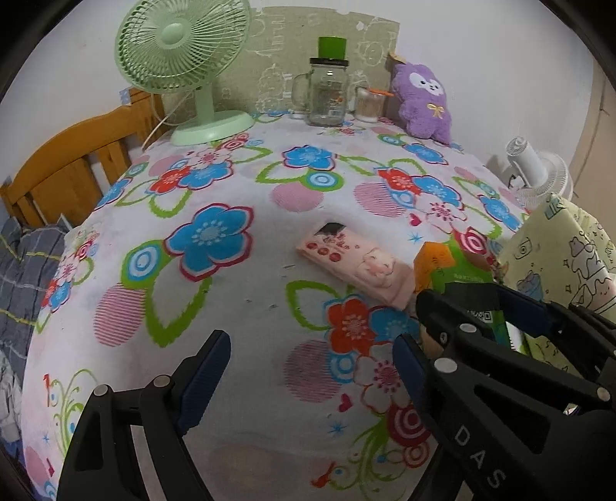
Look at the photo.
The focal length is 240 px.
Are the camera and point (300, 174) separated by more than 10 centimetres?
yes
